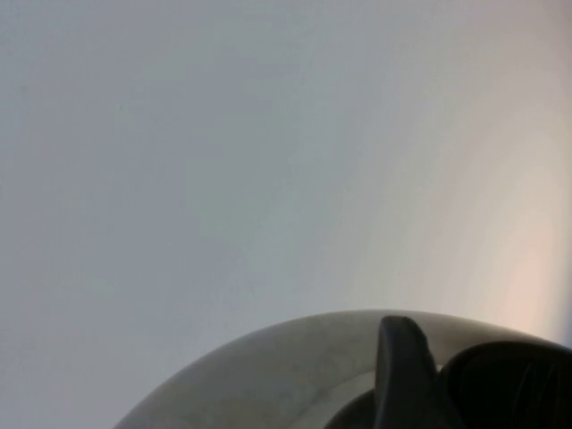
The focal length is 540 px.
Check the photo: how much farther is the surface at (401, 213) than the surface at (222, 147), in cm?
11 centimetres
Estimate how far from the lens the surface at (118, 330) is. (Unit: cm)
33 centimetres
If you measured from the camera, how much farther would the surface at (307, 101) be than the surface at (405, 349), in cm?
27 centimetres
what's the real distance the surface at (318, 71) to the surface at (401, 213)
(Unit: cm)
15 centimetres
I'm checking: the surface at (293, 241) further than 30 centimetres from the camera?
yes
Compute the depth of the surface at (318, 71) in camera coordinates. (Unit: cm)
37 centimetres
